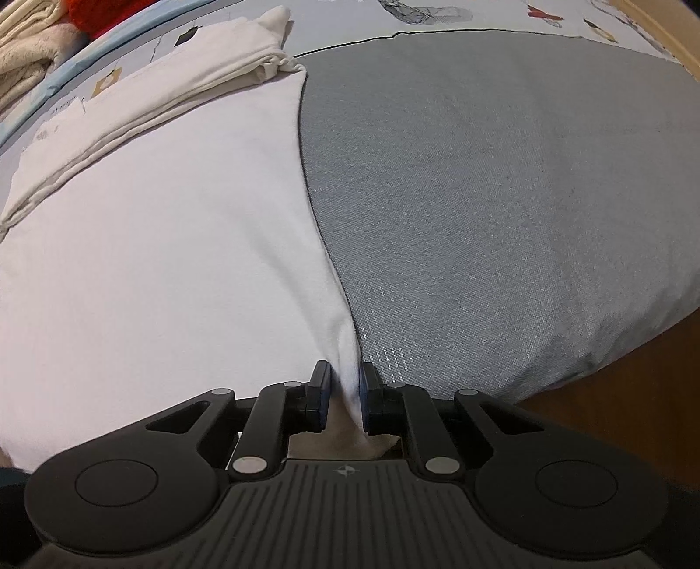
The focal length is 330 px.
[INFO] farther target (the point at (468,237), the point at (96,239)): point at (96,239)
[INFO] the point at (238,198) depth estimate (centimeters): 21.0
[INFO] lens-to-point at (283,84) distance (centimeters): 25.3
[INFO] measured depth of the point at (291,97) (centimeters): 24.4
[INFO] depth to the point at (80,261) (centimeters): 21.7
